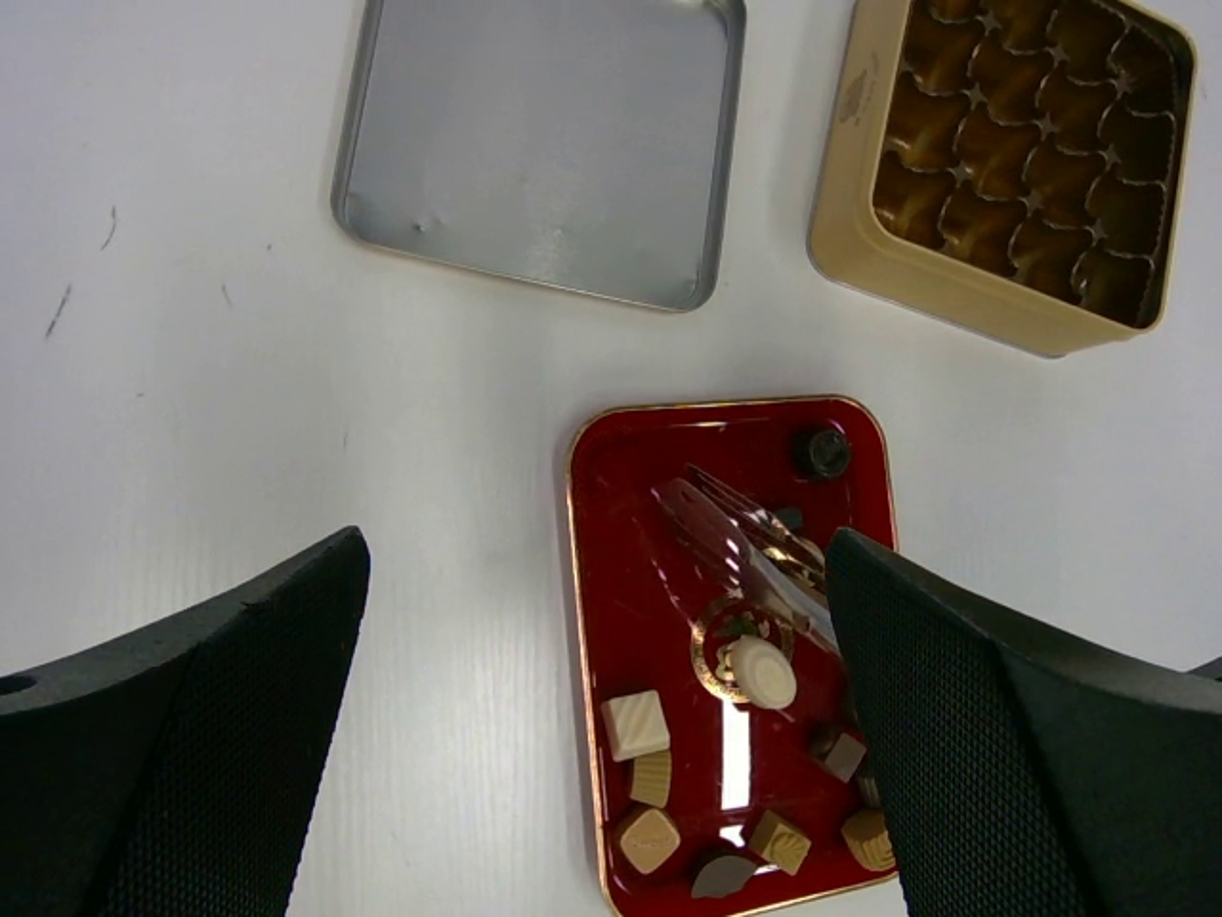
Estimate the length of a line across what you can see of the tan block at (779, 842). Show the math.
True span ≈ 2.6 cm
Edge pixels: (756, 828), (805, 857)
Span in pixels = √((805 - 756)² + (857 - 828)²) = 57 px
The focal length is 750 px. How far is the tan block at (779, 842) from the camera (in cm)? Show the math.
Distance = focal length · true span / span in pixels = 750 · 2.6 / 57 = 34.2 cm
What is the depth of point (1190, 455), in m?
0.457
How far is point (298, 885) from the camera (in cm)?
31.4
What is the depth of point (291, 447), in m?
0.328
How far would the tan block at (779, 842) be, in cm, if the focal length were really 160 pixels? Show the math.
Distance = focal length · true span / span in pixels = 160 · 2.6 / 57 = 7.3 cm
